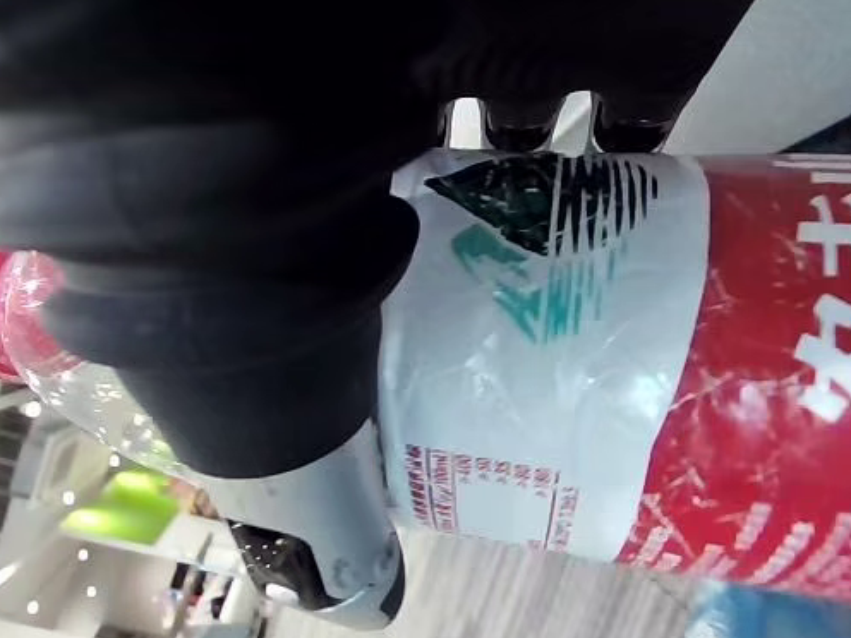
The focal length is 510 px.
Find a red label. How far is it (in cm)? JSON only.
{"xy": [820, 455], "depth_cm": 6.5}
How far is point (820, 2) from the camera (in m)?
0.243
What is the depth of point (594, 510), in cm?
7.9
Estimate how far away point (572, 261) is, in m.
0.071
